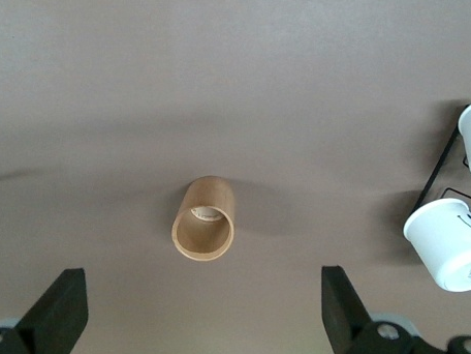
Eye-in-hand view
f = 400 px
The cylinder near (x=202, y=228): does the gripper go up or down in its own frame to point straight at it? down
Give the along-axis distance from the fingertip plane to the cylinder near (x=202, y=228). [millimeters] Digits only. 423
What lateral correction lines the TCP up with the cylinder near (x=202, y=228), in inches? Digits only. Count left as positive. +1.1
